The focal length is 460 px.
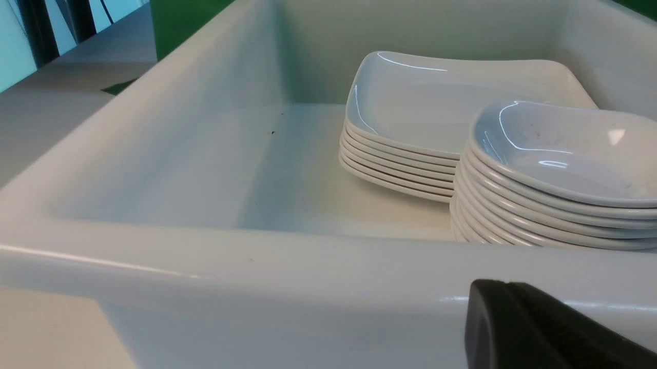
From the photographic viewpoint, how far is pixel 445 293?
0.452 feet

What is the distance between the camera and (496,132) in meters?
0.289

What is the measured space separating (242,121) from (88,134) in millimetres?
190

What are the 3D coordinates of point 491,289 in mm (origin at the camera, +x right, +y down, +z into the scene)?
(37, 23, 107)

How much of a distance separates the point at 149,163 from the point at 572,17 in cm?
49.5

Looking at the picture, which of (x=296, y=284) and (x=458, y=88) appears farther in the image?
(x=458, y=88)

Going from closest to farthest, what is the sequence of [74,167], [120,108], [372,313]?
[372,313], [74,167], [120,108]

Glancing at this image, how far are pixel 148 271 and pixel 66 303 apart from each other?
0.207m

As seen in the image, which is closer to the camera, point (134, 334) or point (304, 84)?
point (134, 334)

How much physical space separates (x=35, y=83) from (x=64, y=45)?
249 mm

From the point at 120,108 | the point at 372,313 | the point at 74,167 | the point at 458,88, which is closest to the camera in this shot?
the point at 372,313

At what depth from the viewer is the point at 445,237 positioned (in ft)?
1.200

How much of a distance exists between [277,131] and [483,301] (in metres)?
0.441

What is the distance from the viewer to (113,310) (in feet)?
0.696

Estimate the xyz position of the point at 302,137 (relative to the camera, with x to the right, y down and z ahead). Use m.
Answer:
(-0.032, -0.058, 0.512)

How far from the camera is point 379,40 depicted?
1.826ft

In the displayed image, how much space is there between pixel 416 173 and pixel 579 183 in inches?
4.96

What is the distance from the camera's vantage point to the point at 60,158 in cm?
20.6

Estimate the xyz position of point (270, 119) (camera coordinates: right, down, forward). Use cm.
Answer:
(-6.6, -7.9, 51.1)

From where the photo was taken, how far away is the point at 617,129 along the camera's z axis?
0.930 feet

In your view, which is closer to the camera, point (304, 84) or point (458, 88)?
point (458, 88)

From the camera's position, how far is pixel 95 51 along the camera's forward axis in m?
0.799

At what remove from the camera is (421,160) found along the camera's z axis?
35.9 centimetres
